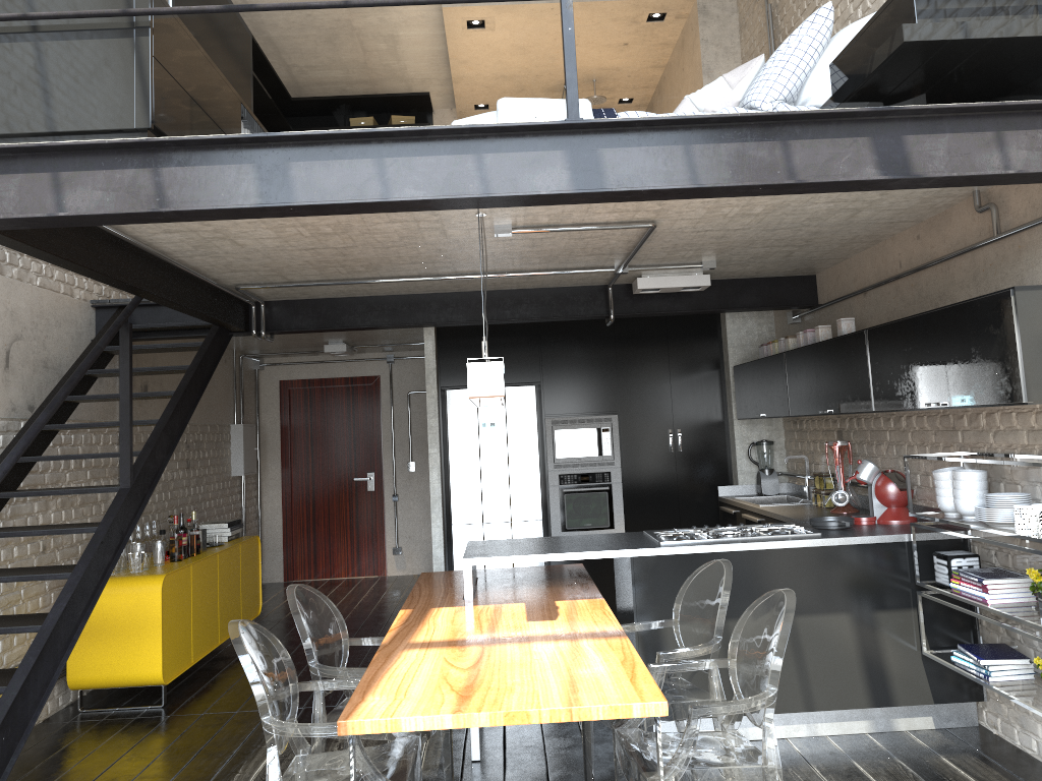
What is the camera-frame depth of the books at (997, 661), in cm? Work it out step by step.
Edges: (952, 659), (1030, 660)
True size across the line of sight: about 33.4 cm
Size in the image = sqrt((1030 - 952)^2 + (660 - 659)^2) = 78 px
Focal length: about 900 px
Depth = focal length * true size / size in the image = 900 * 33.4 / 78 = 385.4 cm
